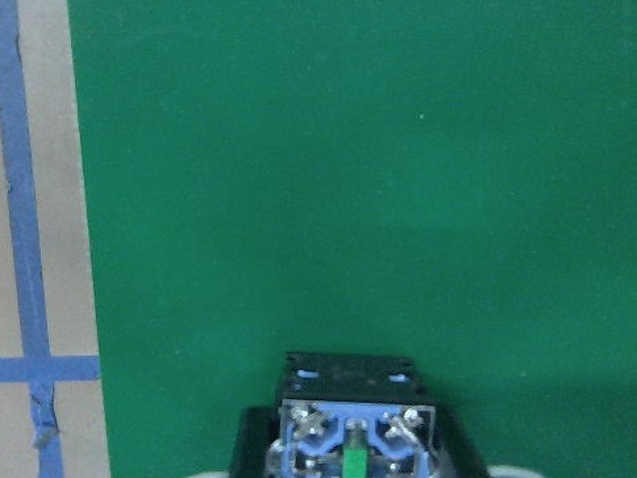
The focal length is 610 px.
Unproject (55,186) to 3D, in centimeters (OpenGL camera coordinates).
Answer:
(-9.4, 1.9, -21.7)

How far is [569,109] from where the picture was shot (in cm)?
14.5

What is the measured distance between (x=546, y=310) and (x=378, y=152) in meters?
0.058

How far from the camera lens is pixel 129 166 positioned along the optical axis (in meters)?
0.146

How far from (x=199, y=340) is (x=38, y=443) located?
12.4cm

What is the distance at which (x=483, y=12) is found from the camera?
0.141 m

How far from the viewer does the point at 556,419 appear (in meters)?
0.161

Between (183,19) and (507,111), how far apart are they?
79mm

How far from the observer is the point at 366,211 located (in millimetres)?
150

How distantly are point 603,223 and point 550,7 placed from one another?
0.173 ft

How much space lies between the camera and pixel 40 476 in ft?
0.784

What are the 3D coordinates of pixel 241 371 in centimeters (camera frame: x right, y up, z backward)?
(-2.0, -3.4, -15.8)

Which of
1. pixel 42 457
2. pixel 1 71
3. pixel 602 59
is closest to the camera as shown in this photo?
pixel 602 59

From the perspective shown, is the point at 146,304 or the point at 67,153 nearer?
the point at 146,304

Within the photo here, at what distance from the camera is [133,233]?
0.490 ft

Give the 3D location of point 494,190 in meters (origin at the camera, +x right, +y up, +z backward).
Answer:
(0.042, 0.012, -0.149)

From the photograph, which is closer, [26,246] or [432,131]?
[432,131]

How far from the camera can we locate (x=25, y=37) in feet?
0.677

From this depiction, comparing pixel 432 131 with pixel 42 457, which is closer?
pixel 432 131

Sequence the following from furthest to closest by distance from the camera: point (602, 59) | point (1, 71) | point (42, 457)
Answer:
point (42, 457)
point (1, 71)
point (602, 59)

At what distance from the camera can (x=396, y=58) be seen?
143 millimetres

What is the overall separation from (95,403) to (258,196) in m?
0.132
